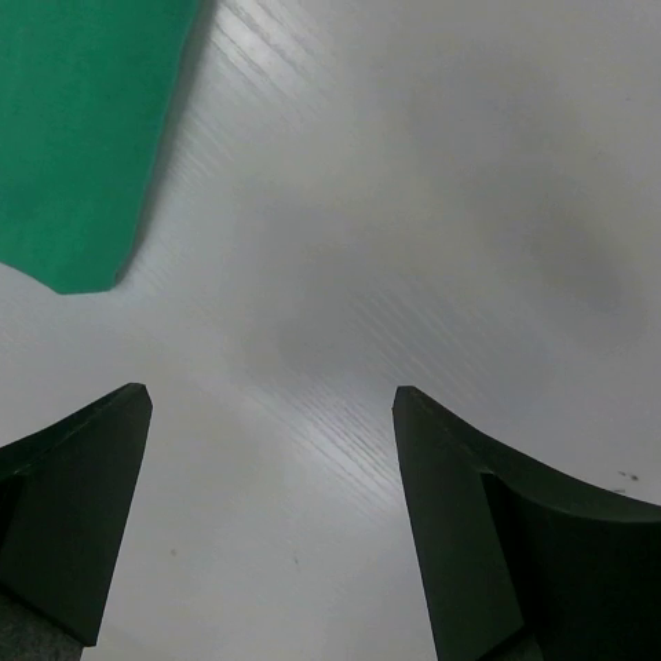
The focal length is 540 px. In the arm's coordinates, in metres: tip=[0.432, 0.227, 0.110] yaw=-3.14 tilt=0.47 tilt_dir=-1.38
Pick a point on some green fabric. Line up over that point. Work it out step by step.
Green fabric: pixel (0, 120)
Spot straight below the gripper: (299, 283)
Gap right in the picture ≈ -0.103 m
Gap up in the picture ≈ 0.068 m
Picture right, in the arm's axes = (cos(yaw), sin(yaw)) = (cos(-3.14), sin(-3.14)) = (-1.000, -0.002)
Picture up, in the arm's axes = (-sin(yaw), cos(yaw)) = (0.002, -1.000)
Move = gap right × picture right + gap up × picture up = -0.103 × (-1.000, -0.002) + 0.068 × (0.002, -1.000) = (0.103, -0.068) m
Target = tip + move = (0.432, 0.227) + (0.103, -0.068) = (0.535, 0.159) m
Length of the move = √(0.103² + (-0.068)²) = 0.123 m
Lined up already (within 0.02 m)? 0.123 ≥ 0.02, so no
